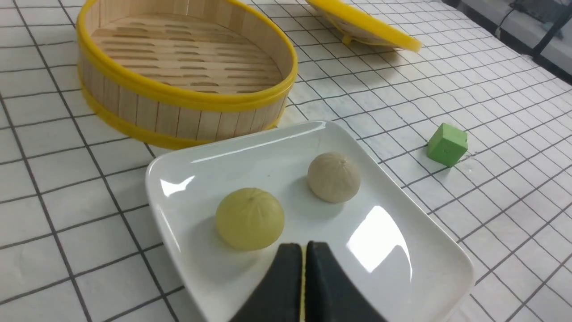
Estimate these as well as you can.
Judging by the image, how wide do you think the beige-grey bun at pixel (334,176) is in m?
0.051 m.
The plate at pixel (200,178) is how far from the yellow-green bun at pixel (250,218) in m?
0.082 m.
